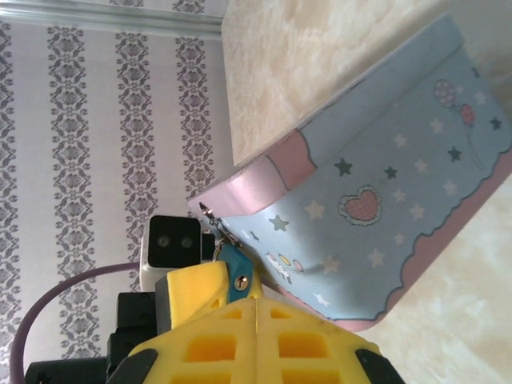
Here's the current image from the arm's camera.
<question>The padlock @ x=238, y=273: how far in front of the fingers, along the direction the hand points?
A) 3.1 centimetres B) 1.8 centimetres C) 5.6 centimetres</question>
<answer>C</answer>
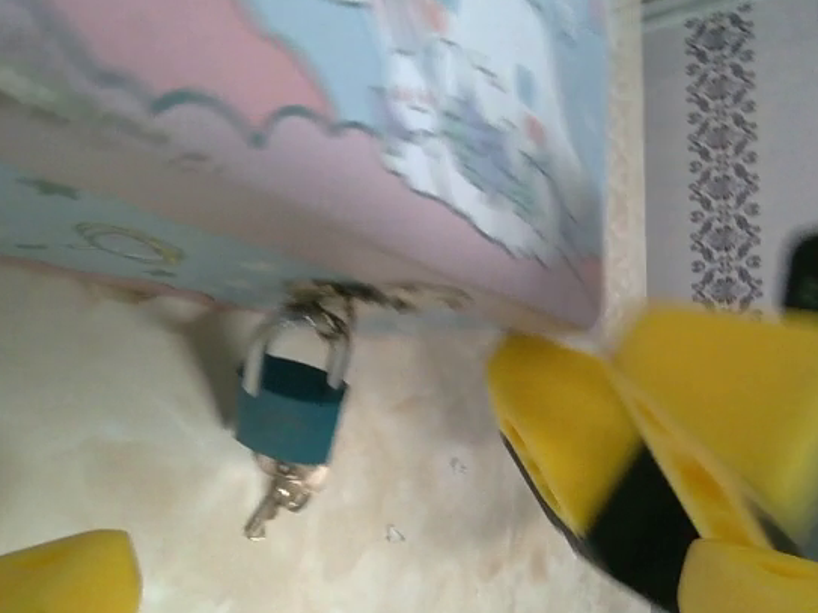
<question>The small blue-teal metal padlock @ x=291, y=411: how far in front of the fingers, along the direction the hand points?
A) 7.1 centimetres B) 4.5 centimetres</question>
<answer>B</answer>
